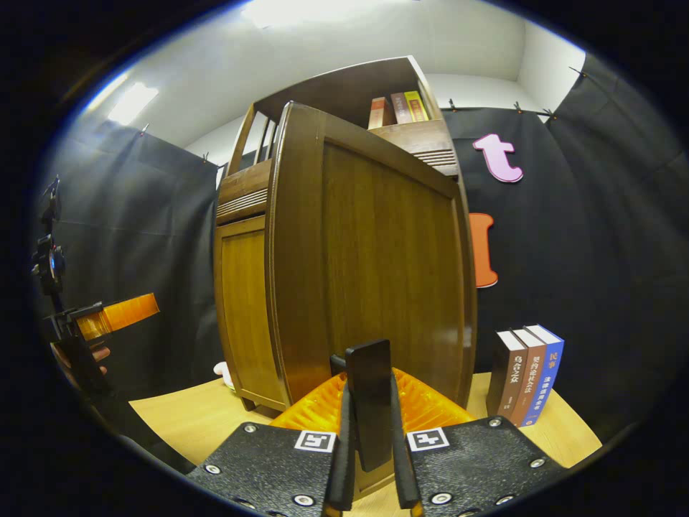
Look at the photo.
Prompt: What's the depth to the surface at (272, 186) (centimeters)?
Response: 14.4 centimeters

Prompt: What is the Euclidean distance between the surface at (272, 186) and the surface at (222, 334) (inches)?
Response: 21.6 inches

